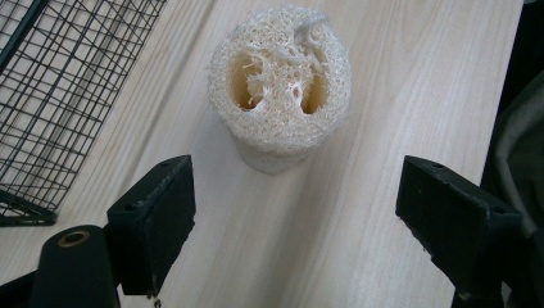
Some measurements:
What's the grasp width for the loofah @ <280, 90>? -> 2.2 in.
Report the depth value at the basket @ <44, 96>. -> 8.2 in.
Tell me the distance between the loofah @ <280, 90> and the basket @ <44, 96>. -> 7.8 in.
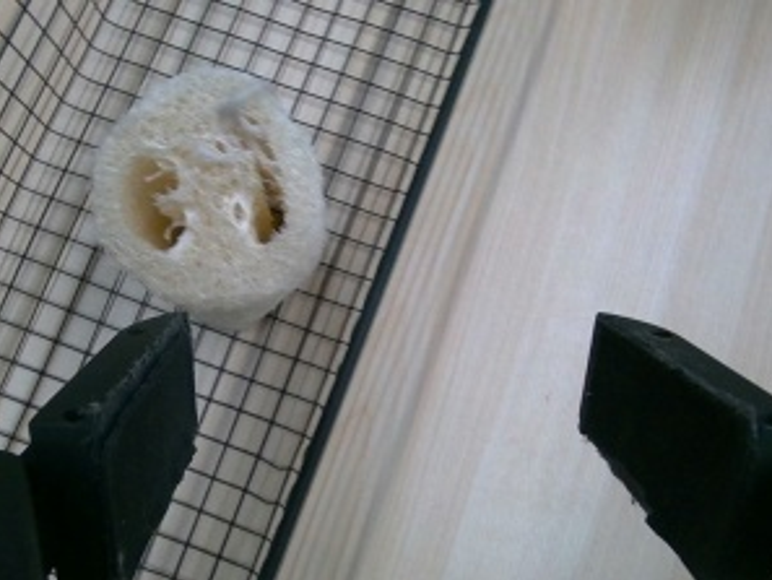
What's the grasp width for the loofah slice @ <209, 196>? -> 2.5 in.
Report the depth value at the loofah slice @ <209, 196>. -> 5.7 in.
